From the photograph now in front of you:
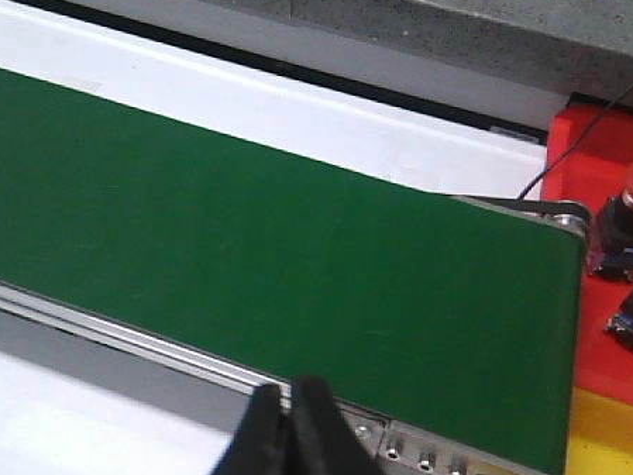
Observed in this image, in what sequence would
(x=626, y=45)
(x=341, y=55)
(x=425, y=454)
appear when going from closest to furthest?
(x=425, y=454), (x=626, y=45), (x=341, y=55)

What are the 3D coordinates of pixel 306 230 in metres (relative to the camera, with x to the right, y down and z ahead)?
(-0.005, -0.004, 0.377)

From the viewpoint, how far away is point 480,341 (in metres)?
0.340

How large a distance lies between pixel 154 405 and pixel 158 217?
103 mm

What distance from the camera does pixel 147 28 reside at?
61.1cm

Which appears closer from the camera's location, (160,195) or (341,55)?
(160,195)

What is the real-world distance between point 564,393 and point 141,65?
0.422m

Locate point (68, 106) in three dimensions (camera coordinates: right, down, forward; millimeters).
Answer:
(-154, -81, 426)

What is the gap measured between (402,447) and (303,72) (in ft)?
1.205

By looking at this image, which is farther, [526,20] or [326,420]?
[526,20]

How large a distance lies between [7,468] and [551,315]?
0.285 m

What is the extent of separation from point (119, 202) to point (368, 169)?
20.8cm

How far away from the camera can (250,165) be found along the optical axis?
1.331ft

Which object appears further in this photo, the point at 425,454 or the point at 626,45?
the point at 626,45

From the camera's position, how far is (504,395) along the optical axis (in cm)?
32.2

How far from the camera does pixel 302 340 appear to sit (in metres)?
0.331

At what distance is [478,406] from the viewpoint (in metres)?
0.317

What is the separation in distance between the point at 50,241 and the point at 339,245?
5.94 inches

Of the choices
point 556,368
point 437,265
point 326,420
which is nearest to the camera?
point 326,420

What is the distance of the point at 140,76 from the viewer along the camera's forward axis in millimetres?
569

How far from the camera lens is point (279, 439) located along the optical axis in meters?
0.092

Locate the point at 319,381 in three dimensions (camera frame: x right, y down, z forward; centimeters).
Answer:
(0.0, 2.4, 11.5)

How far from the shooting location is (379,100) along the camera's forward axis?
579 mm
